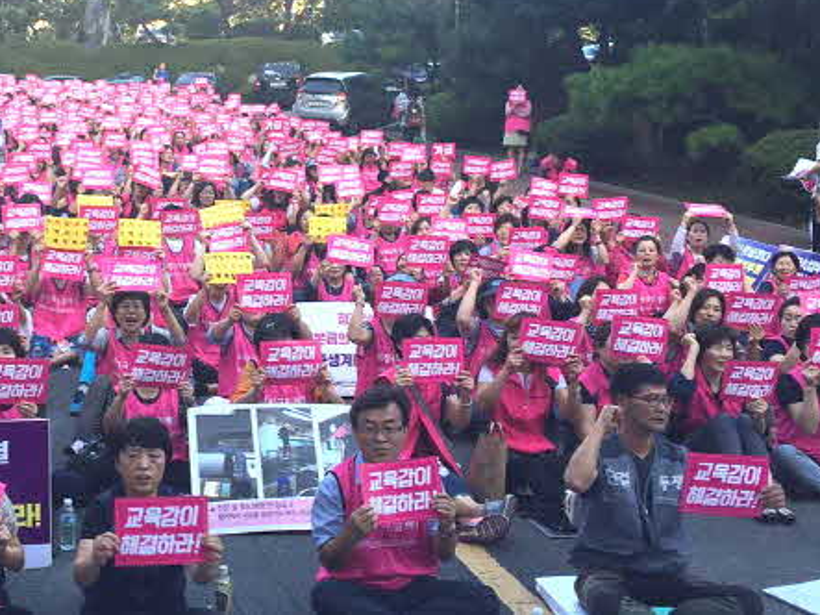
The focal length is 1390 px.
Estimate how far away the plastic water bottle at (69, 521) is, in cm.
724.6
